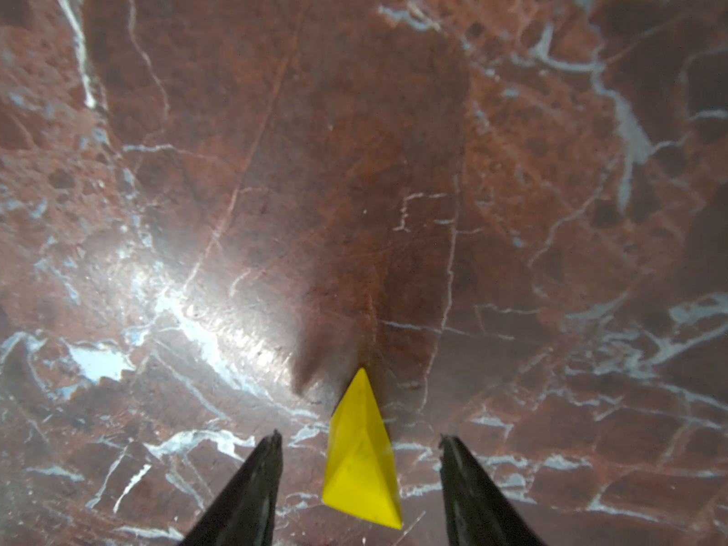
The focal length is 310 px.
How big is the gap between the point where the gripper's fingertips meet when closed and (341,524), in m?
0.062

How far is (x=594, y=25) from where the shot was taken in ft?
0.262

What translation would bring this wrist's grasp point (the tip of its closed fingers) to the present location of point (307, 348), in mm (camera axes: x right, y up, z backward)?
(-19, 26, -10)

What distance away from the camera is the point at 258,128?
0.286ft

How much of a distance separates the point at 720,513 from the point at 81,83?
10.86 inches

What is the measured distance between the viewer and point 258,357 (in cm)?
10.6

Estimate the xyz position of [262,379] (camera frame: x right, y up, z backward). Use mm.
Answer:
(-36, -35, -108)

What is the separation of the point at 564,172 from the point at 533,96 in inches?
0.89

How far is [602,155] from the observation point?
8.9 centimetres

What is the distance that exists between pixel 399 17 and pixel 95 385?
0.149 meters

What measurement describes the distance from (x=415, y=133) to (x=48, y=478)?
18.8 cm

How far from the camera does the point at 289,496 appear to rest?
0.126 meters

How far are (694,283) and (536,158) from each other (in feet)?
0.224

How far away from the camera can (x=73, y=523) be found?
0.430 feet

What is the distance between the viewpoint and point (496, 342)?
0.107 meters

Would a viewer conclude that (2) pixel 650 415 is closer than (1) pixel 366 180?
No

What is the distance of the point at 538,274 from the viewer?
3.94 inches

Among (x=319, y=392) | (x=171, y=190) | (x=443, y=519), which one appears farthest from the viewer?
(x=443, y=519)

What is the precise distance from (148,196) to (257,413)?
0.254ft

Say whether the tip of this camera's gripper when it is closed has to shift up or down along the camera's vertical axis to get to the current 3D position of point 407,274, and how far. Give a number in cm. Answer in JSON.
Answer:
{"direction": "up", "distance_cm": 5.0}

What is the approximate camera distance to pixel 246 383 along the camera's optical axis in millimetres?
109

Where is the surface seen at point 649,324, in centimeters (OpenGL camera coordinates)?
(9.8, -1.6, -10.6)

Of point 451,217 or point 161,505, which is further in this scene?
point 161,505

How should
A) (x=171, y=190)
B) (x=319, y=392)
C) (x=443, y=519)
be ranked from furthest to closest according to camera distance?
(x=443, y=519)
(x=319, y=392)
(x=171, y=190)

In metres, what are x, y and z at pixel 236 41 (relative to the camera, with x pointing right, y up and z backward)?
(-0.034, 0.057, -0.081)

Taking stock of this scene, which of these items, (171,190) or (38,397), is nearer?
(171,190)

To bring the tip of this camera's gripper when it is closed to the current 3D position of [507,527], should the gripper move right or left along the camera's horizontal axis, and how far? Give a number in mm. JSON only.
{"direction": "right", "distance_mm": 29}
